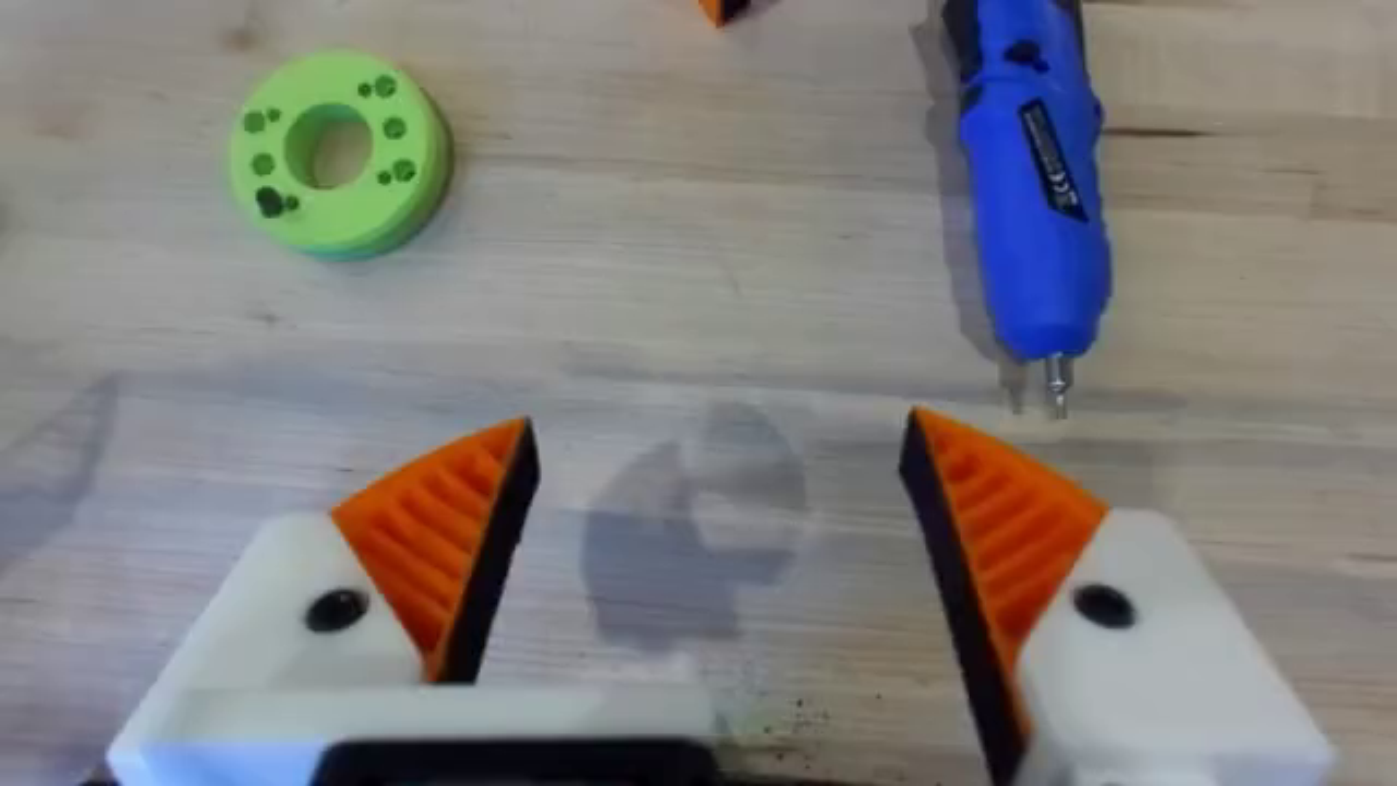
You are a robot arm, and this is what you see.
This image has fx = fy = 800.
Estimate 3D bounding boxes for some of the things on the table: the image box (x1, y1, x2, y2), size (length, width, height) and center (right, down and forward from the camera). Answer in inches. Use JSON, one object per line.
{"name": "green plastic ring", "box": [229, 50, 452, 258], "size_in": [3.6, 3.4, 0.9], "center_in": [-6.0, -3.9, 13.6]}

